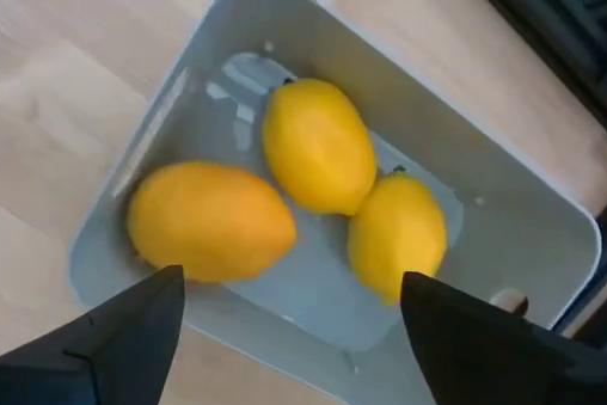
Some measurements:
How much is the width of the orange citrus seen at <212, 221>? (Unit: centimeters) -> 5.6 centimeters
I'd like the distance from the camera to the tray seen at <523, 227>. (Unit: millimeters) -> 201 millimeters
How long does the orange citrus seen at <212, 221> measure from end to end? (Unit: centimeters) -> 7.9 centimeters
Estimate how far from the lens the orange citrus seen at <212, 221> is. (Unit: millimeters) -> 173 millimeters
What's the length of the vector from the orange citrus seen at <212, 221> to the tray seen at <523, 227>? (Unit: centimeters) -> 16.1 centimeters
